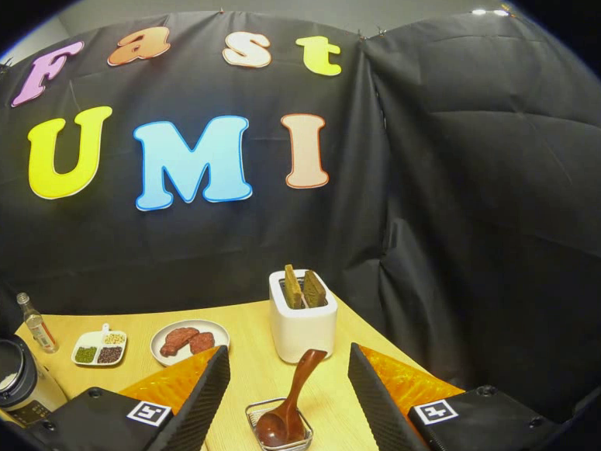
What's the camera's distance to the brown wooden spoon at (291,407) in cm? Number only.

24.4

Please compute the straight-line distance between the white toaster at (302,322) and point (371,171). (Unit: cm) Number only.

72.4

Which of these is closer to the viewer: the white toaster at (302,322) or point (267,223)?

white toaster at (302,322)

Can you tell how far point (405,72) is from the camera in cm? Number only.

75.3

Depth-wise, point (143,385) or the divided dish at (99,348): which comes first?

point (143,385)

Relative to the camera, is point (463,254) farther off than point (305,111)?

nope

